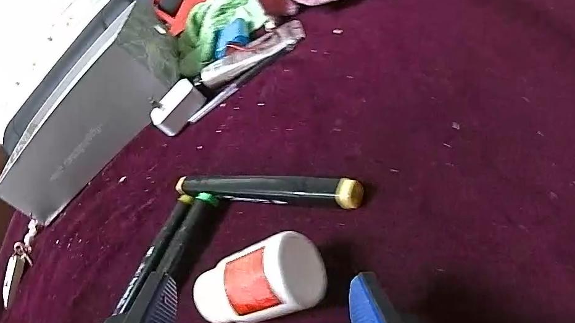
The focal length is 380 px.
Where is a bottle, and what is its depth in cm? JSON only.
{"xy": [274, 277], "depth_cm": 14.4}
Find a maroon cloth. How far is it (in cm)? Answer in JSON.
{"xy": [565, 169], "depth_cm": 11.7}
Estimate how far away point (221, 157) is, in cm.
28.4
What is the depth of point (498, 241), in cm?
12.5
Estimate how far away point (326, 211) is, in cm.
19.1
